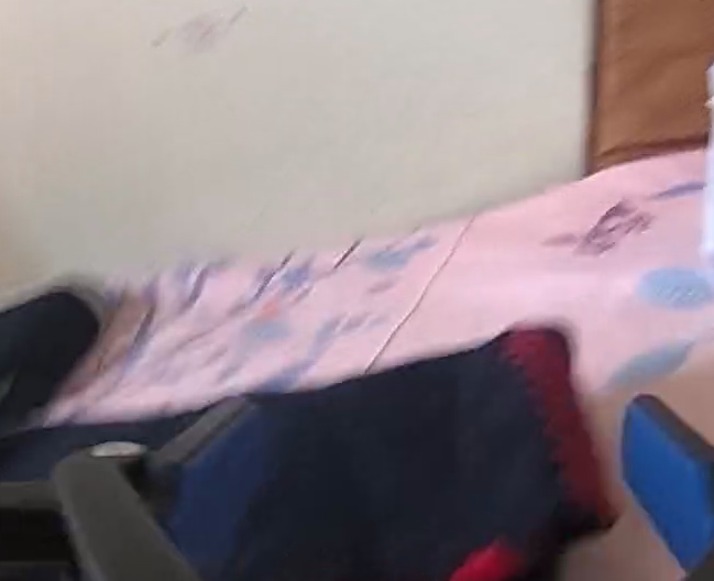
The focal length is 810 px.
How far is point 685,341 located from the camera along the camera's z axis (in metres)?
0.344

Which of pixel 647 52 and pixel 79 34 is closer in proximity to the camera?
pixel 647 52

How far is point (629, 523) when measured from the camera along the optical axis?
0.268 m

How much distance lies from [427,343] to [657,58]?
0.236m

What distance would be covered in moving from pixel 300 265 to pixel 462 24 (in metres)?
0.240

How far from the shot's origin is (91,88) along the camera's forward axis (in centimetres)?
66.3

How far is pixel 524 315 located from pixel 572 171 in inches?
6.75

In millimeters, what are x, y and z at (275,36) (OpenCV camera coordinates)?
(-62, -186, 585)

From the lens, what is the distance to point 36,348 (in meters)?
0.666

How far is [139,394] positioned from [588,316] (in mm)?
328

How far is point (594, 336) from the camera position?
38.1 cm

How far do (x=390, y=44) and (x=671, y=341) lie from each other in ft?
1.023

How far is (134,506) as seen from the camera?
3.30 inches

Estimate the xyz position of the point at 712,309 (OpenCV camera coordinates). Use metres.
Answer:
(0.162, 0.011, 0.351)

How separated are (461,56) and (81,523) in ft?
1.682

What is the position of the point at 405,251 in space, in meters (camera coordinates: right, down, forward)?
(0.036, -0.029, 0.610)

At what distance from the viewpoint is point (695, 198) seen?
18.16 inches

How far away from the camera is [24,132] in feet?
2.332

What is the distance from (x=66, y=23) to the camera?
639mm
